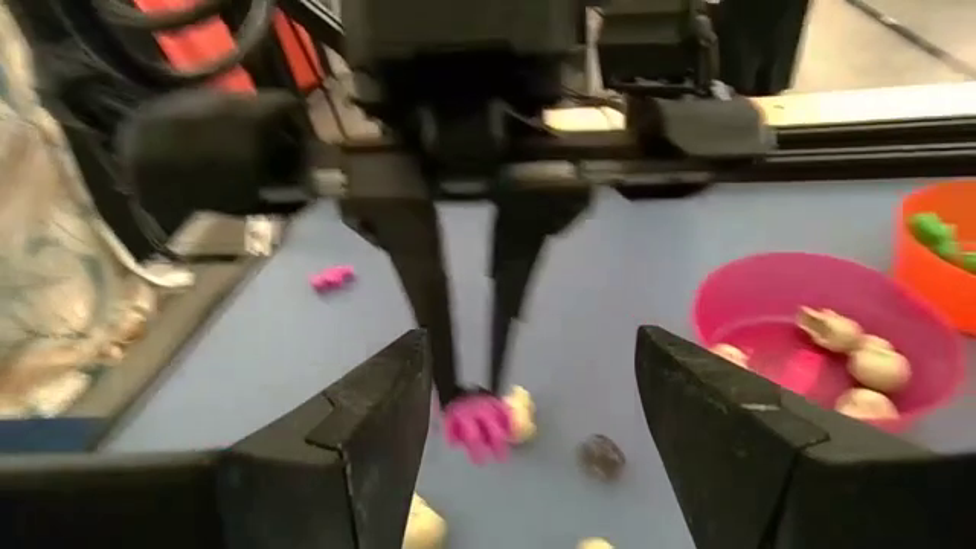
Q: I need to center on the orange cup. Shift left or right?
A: right
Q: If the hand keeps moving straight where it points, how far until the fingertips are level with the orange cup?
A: 0.16 meters
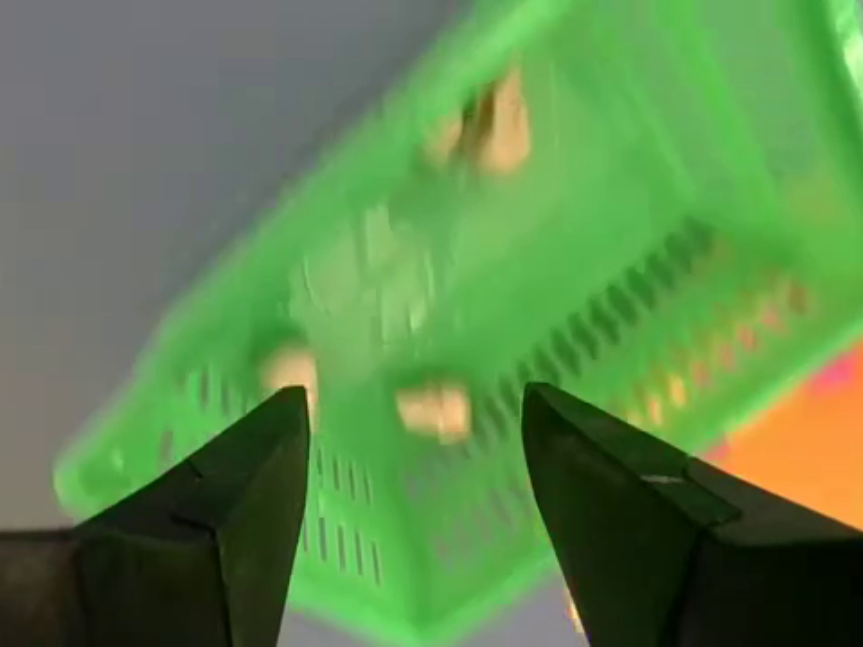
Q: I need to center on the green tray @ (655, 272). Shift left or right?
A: right
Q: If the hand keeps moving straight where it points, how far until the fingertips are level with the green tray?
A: 0.06 meters
